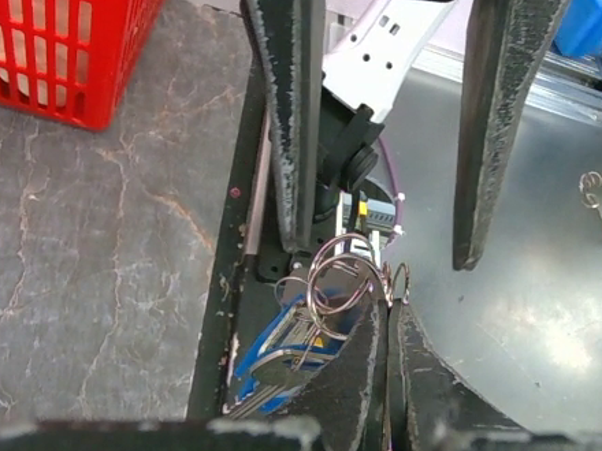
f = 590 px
<question>Depth reading at the surface at [308, 126]? (Unit: centimeters) No need to be exact. Don't use digits.</question>
<answer>twelve centimetres</answer>
<question>Is the surface at [491, 289] or the surface at [160, 280] the nearer one?</question>
<answer>the surface at [160, 280]</answer>
<question>Does the surface at [104, 412] appear deeper in the image than the surface at [475, 320]? True or false?</question>
<answer>false</answer>
<question>Which is closer: the surface at [393, 22], the surface at [194, 220]?</question>
<answer>the surface at [393, 22]</answer>
<question>Measure the straight-line distance from the surface at [393, 22] to the surface at [308, 126]. (Unit: centimeters) No need to be exact. Don't use digits.</question>
<answer>thirty-five centimetres</answer>
